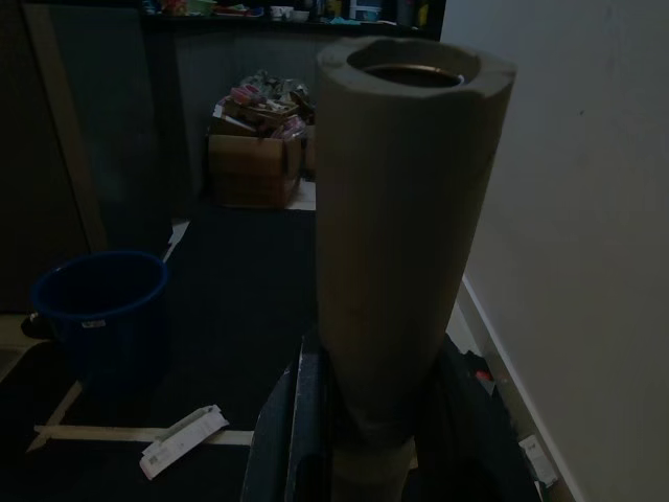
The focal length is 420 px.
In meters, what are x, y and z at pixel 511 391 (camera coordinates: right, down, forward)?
(0.344, 0.285, 0.831)

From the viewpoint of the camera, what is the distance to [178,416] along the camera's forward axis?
0.799 meters

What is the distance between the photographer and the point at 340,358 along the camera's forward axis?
2.95 inches

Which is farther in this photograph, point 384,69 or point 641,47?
point 641,47

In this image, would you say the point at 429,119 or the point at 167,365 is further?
the point at 167,365

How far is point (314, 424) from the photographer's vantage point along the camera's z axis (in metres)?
0.067

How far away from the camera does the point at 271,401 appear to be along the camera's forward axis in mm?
78

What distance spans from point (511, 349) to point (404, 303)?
899 mm

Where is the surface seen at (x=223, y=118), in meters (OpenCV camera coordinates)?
(-0.417, -0.472, 1.591)

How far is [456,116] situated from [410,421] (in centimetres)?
5.9

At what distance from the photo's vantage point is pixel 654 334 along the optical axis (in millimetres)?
512

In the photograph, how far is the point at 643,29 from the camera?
0.545 m

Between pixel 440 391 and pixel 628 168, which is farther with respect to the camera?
pixel 628 168

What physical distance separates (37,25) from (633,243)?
0.986 metres

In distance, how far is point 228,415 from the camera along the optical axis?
2.641 feet

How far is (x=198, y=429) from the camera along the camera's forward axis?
76.2 centimetres

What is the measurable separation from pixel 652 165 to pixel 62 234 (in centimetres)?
105.9

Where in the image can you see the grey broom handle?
[402, 209]
